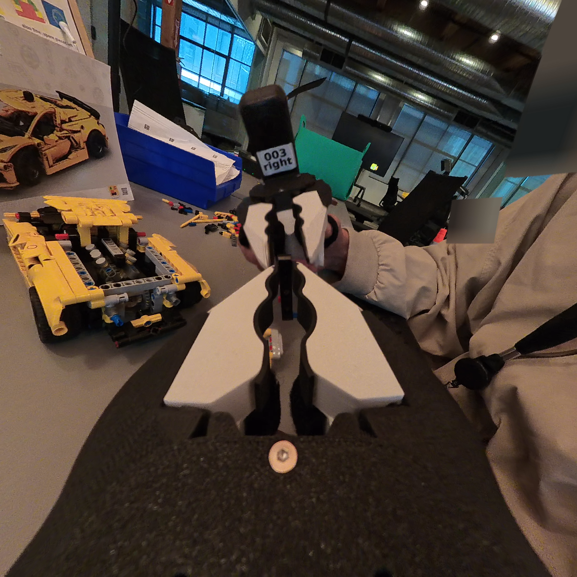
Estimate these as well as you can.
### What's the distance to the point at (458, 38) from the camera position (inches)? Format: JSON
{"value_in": 143.5}

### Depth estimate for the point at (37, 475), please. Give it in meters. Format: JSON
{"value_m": 0.130}

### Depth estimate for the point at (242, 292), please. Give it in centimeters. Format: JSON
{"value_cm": 10.6}

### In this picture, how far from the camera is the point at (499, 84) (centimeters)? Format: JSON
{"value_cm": 384.6}

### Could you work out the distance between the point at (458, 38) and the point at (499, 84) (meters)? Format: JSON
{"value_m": 0.962}

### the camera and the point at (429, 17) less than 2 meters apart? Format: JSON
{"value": false}

